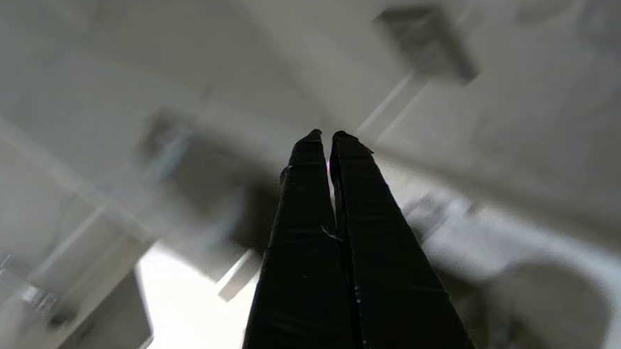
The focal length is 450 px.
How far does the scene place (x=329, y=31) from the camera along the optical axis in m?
0.62

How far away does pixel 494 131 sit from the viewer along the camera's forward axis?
514 millimetres

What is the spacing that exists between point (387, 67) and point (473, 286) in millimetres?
299

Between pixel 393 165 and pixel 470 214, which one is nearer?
pixel 470 214

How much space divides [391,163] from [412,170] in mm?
58

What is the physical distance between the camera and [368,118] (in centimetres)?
78.4

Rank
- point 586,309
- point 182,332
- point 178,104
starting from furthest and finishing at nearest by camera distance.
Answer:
1. point 182,332
2. point 178,104
3. point 586,309

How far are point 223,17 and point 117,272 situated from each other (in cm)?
90.8

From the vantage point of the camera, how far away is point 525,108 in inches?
17.13

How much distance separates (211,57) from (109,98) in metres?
0.19

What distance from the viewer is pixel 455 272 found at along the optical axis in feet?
1.97

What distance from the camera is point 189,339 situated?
0.92m

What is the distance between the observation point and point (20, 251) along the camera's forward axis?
1219 mm

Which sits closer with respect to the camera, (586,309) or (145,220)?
(586,309)

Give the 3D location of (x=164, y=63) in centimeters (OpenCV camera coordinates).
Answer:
(-25.4, -19.2, 76.8)

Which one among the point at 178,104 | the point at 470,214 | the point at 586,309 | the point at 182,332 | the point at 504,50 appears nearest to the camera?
the point at 504,50

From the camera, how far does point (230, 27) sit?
0.80 m

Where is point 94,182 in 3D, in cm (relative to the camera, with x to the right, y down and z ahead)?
(-37.7, 1.5, 76.8)

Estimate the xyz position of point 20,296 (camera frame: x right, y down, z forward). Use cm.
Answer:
(-82.6, 34.8, 124.8)

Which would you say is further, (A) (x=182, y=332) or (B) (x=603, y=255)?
(A) (x=182, y=332)

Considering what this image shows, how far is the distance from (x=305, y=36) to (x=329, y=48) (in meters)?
0.06

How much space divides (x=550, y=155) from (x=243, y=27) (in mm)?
561

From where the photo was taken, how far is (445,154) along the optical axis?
0.67 m
